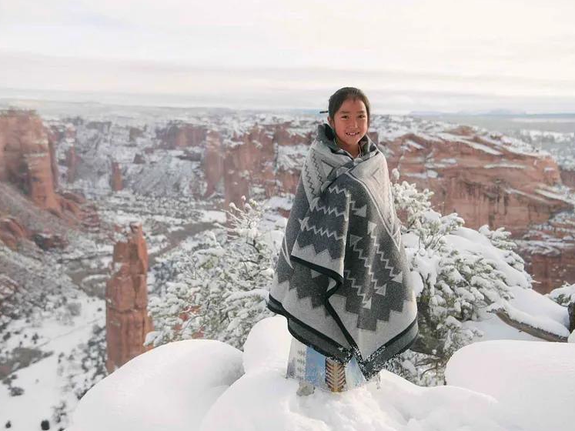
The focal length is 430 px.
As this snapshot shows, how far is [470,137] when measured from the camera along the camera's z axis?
24.2m

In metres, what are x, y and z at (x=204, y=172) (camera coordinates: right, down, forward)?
(-12.95, -6.64, 66.23)

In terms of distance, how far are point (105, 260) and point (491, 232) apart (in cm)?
3853

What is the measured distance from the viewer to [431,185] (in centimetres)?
2371

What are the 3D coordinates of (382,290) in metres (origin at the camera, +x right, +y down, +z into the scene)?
(0.48, 0.39, 2.24)

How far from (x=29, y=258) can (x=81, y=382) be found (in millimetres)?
23008

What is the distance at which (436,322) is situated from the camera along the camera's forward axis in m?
5.10

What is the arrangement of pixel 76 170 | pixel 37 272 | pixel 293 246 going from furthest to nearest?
pixel 76 170
pixel 37 272
pixel 293 246

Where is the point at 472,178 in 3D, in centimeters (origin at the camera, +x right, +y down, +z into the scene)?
(983, -200, 2344)

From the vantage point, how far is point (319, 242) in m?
2.04

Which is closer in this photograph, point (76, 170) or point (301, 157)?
point (301, 157)

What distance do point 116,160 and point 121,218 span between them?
886 inches

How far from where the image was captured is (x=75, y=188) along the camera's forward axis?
66.0m

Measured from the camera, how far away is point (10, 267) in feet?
105

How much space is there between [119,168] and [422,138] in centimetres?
5707

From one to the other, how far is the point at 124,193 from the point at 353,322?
69666mm

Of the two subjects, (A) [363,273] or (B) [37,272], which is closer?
(A) [363,273]

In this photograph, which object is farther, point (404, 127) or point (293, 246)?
point (404, 127)

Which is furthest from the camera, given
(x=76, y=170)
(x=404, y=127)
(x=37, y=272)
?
(x=76, y=170)

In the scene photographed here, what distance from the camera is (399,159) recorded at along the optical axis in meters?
23.9

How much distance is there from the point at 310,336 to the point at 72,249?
144 feet

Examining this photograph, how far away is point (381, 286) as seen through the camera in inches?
88.0

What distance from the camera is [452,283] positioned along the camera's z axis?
5.25m
